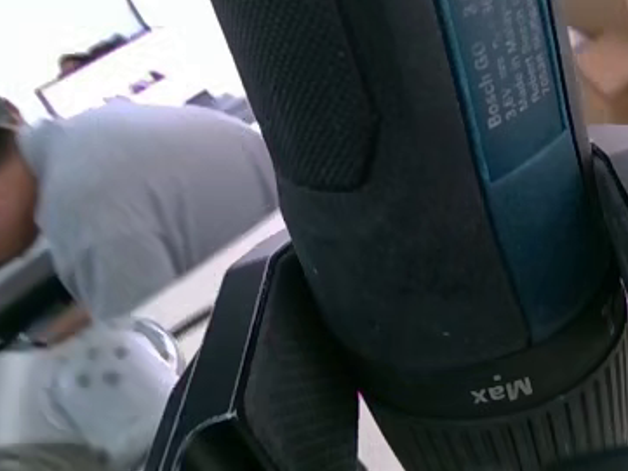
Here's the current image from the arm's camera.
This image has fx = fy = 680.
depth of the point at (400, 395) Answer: 8.1 centimeters
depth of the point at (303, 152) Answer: 6.6 centimeters
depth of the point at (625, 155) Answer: 7.1 centimeters
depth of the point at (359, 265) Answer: 7.0 centimeters
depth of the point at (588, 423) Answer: 8.1 centimeters
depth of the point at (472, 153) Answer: 6.1 centimeters
